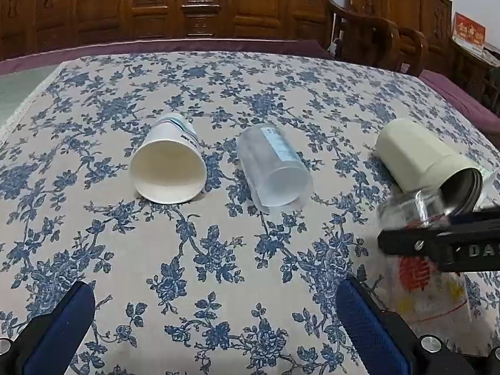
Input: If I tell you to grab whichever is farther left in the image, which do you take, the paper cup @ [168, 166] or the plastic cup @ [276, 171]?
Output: the paper cup
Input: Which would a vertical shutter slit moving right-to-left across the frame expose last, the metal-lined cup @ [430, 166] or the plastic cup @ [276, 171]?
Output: the plastic cup
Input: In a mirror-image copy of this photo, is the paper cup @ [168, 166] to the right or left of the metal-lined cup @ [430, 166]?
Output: right
